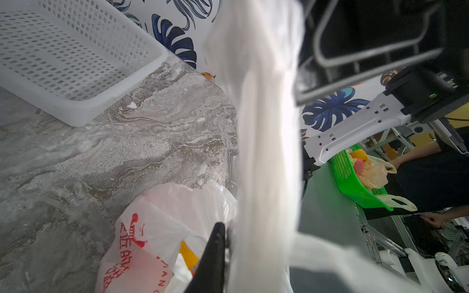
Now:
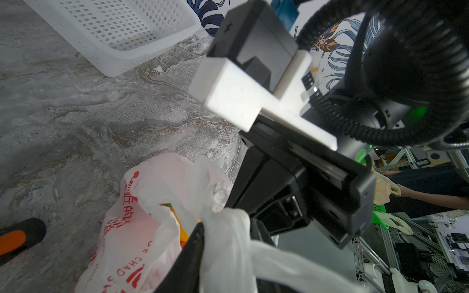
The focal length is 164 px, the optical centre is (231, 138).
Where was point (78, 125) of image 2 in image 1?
[46, 189]
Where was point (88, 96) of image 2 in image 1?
[55, 153]
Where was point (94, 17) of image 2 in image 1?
[54, 68]
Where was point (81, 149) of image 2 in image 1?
[53, 216]
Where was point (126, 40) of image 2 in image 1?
[92, 84]
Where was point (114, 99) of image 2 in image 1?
[86, 149]
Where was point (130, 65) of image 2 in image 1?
[98, 110]
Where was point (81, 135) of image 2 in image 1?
[51, 199]
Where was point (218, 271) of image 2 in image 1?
moved
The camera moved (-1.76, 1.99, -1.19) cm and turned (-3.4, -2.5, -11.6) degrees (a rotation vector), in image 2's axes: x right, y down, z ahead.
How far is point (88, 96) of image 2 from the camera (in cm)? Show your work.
Same point in image 1: (55, 153)
Lens distortion: small
With the camera's turn undone = (55, 153) rotated by (3.4, 2.5, 11.6) degrees = (71, 109)
Shift in x = 71 - 88 = -17 px
Pixels from centre = 71 - 231 = -160 px
Depth = (focal length * move right - pixels from centre * move ahead) / shift = (164 * (-1.76) - (-160) * (-1.19)) / (-17) = (-288.64 - 190.4) / (-17) = -479.04 / (-17) = 28.2 cm
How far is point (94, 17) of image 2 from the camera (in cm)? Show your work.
Same point in image 1: (54, 68)
Lens distortion: small, but non-square pixels can throw off triangulation
Estimated depth: about 34.2 cm
